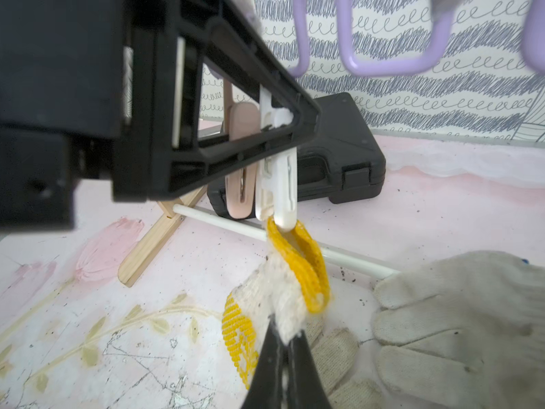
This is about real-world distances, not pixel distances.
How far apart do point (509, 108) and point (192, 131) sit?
45.9cm

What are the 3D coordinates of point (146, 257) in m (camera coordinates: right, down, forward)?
(-0.170, 0.067, 0.319)

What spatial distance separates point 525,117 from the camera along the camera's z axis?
32.0 cm

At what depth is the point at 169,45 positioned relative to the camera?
6.3 cm

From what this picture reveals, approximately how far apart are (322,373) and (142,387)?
0.175 metres

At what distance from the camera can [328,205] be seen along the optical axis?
1.051 ft

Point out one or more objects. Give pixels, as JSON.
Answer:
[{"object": "glove", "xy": [277, 294]}]

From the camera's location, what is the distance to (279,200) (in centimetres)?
12.1

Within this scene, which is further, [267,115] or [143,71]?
[267,115]

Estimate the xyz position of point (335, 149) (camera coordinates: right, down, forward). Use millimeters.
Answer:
(82, -67, 293)

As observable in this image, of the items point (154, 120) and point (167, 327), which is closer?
point (154, 120)

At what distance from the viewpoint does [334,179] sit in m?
0.279

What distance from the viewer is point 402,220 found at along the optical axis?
0.924ft

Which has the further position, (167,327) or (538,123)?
(538,123)

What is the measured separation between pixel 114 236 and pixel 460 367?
455mm

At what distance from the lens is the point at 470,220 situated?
0.861 feet

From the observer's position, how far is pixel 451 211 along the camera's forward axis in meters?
0.274

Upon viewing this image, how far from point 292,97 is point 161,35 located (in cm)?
5.8
